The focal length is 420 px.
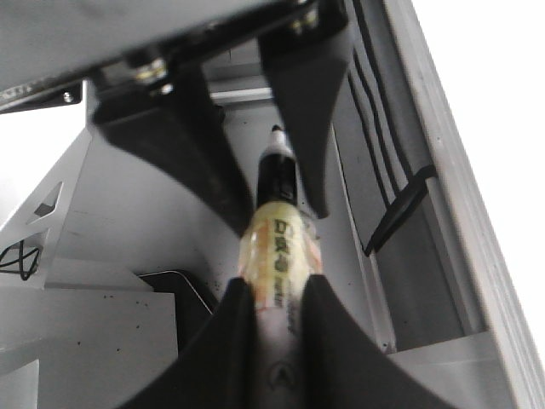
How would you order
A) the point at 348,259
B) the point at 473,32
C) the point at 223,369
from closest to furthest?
the point at 223,369 → the point at 473,32 → the point at 348,259

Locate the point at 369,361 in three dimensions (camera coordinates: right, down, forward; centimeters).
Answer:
(1.7, 3.0, 7.5)

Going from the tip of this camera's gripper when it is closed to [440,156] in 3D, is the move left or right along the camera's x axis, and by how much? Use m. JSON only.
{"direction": "right", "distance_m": 0.108}

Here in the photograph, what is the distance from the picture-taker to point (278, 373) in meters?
0.09

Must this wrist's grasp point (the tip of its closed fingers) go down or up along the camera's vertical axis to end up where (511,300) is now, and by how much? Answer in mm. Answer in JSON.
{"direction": "down", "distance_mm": 26}

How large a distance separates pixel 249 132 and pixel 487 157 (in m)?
1.02

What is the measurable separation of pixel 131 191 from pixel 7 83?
113.5cm

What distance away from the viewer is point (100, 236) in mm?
1118

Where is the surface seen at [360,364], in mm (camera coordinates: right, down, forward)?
(15, 30, 74)

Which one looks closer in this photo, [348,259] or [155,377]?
[155,377]

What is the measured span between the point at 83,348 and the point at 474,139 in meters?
0.54

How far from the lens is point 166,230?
3.687 feet

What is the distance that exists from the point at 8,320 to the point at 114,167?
2.619 ft

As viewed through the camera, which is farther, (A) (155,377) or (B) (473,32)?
(A) (155,377)

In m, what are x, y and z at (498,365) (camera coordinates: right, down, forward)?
(0.124, 0.095, 0.234)

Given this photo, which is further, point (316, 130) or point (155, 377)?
point (155, 377)

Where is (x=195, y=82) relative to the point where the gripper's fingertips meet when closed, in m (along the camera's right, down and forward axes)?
(-0.026, -0.067, 0.012)

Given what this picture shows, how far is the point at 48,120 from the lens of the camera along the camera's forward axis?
408mm

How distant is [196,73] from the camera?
5.23 inches

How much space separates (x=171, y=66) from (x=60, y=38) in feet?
0.09

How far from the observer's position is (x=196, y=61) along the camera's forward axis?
0.11m

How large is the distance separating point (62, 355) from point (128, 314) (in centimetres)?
15.9

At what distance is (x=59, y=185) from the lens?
444 mm

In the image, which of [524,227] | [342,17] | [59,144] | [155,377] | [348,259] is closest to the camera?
[342,17]

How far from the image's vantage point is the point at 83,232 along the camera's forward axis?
3.682ft

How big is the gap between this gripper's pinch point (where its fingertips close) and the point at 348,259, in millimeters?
865

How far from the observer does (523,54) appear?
0.814 feet
